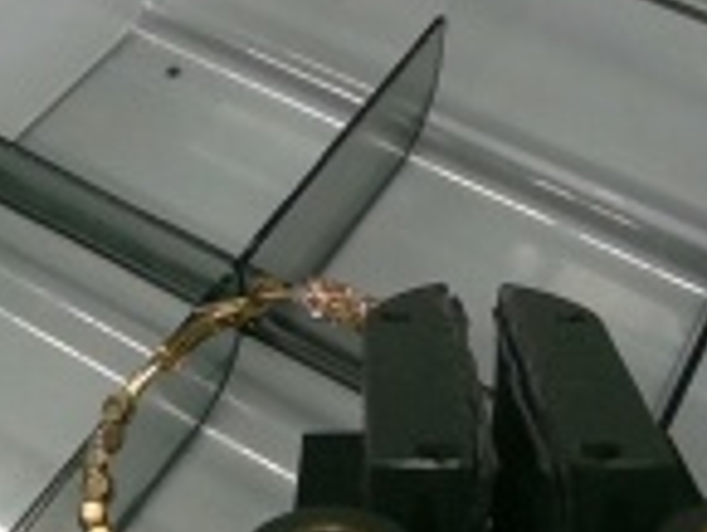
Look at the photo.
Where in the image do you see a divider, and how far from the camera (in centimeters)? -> <85, 207>, 15 centimetres
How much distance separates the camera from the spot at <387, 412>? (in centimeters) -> 8 centimetres.
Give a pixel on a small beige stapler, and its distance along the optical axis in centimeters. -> Not in this picture.
